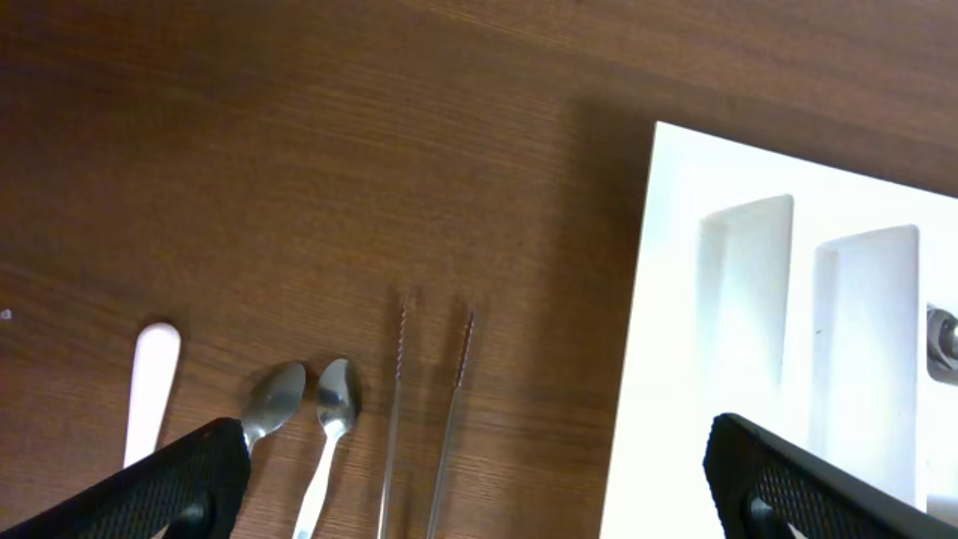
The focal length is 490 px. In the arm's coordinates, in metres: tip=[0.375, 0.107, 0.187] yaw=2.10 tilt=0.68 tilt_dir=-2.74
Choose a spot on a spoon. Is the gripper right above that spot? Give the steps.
Spoon: pixel (337, 390)
Where the gripper would land: (442, 400)
Error right in the picture: about -0.060 m
Error up in the picture: about 0.005 m
Picture right, in the arm's axes = (cos(yaw), sin(yaw)) = (cos(2.10), sin(2.10)) = (-0.505, 0.863)
Picture up, in the arm's axes = (-sin(yaw), cos(yaw)) = (-0.863, -0.505)
Move = error right * picture right + error up * picture up = -0.060 * (-0.505, 0.863) + 0.005 * (-0.863, -0.505) = (0.026, -0.054) m
New position = tip + move = (0.375, 0.107) + (0.026, -0.054) = (0.401, 0.053) m
Length of the move = sqrt(0.026^2 + (-0.054)^2) = 0.060 m
Lined up (within 0.02 m)? 0.060 >= 0.02, so no
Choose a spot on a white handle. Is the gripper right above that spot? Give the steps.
White handle: pixel (157, 342)
Where the gripper would land: (442, 400)
Error right in the picture: about -0.160 m
Error up in the picture: about 0.029 m
Picture right, in the arm's axes = (cos(yaw), sin(yaw)) = (cos(2.10), sin(2.10)) = (-0.505, 0.863)
Picture up, in the arm's axes = (-sin(yaw), cos(yaw)) = (-0.863, -0.505)
Move = error right * picture right + error up * picture up = -0.160 * (-0.505, 0.863) + 0.029 * (-0.863, -0.505) = (0.056, -0.153) m
New position = tip + move = (0.375, 0.107) + (0.056, -0.153) = (0.431, -0.046) m
Length of the move = sqrt(0.056^2 + (-0.153)^2) = 0.163 m
Lined up (within 0.02 m)? 0.163 >= 0.02, so no
